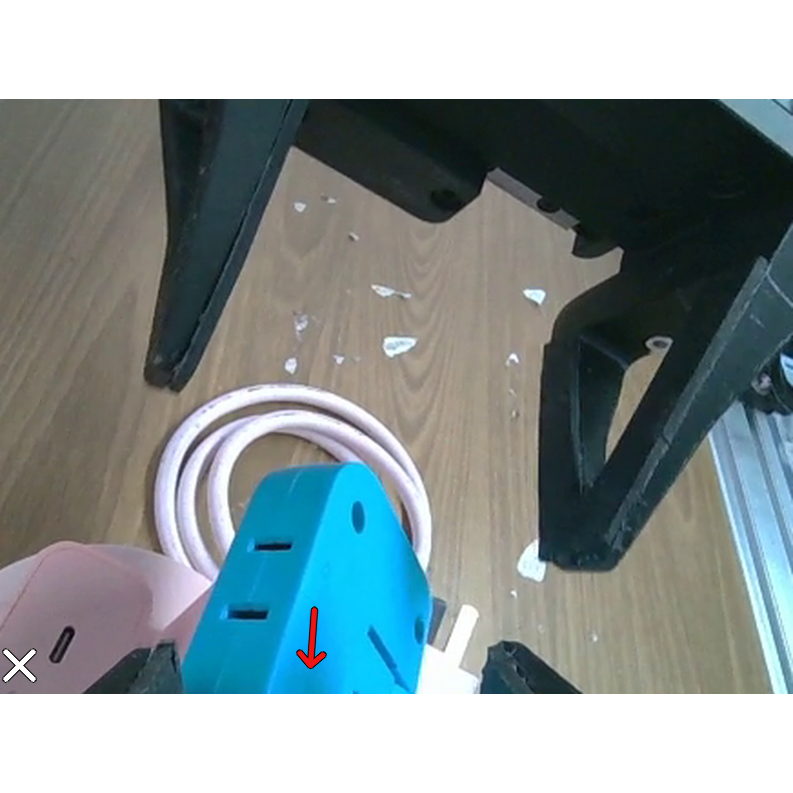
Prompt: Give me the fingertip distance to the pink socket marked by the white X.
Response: 77 millimetres, roughly.

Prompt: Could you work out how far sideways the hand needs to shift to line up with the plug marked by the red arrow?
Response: Just about 3 millimetres to the left.

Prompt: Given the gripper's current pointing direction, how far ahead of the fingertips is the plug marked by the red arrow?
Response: 9 millimetres along the approach axis.

